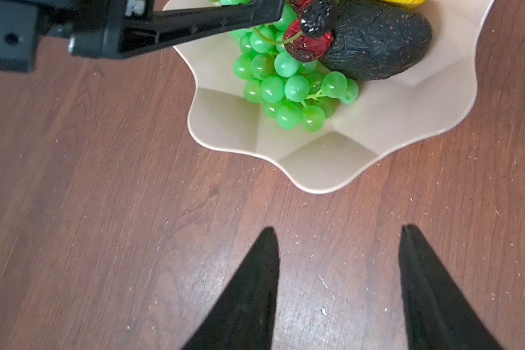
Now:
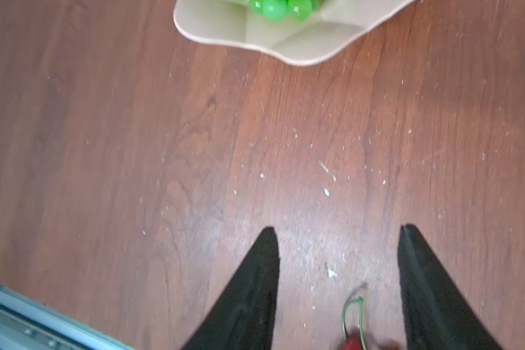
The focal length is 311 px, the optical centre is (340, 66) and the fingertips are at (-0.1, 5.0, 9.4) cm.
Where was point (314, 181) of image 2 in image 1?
[312, 296]
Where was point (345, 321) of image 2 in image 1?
out of view
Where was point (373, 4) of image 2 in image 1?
[386, 123]
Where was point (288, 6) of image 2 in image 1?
[301, 116]
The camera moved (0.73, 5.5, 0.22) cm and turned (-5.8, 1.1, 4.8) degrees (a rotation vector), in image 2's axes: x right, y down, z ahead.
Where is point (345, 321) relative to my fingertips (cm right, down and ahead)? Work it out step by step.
Match in image 1: out of view, so can't triangulate
Estimated depth ≈ 23.2 cm
Right of the camera ≈ 0.4 cm
Down from the camera ≈ 17.8 cm
Offset = (right, down, depth) - fingertips = (0.4, 17.8, 23.2) - (-0.1, 5.0, 9.4) = (0.5, 12.8, 13.8) cm
Would the fingertips close on that exact spot? no
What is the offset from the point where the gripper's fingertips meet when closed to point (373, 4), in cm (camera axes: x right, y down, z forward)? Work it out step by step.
Match in image 1: (386, 123)
Lens distortion: small, but non-square pixels can throw off triangulation
Estimated depth ≈ 21.6 cm
Right of the camera ≈ 2.3 cm
Down from the camera ≈ -4.0 cm
Offset = (right, down, depth) - fingertips = (2.3, -4.0, 21.6) - (-0.1, 5.0, 9.4) = (2.4, -9.0, 12.2) cm
Would the fingertips close on that exact spot? no
